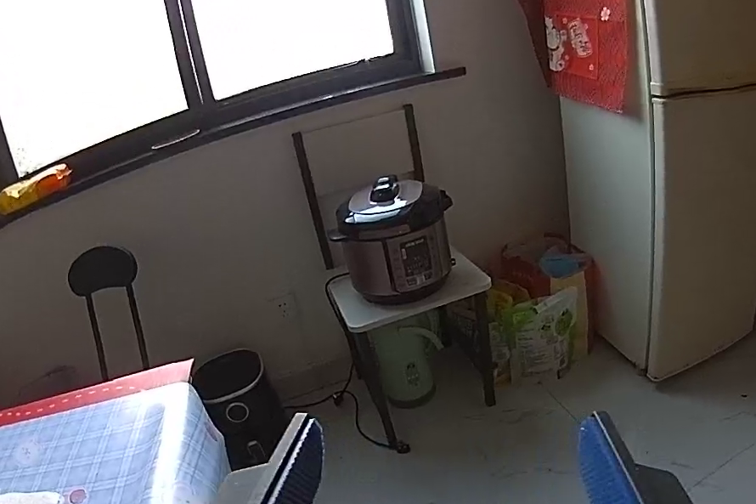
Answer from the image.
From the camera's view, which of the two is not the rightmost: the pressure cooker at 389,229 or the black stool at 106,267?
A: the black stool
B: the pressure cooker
A
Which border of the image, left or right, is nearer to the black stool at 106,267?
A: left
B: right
A
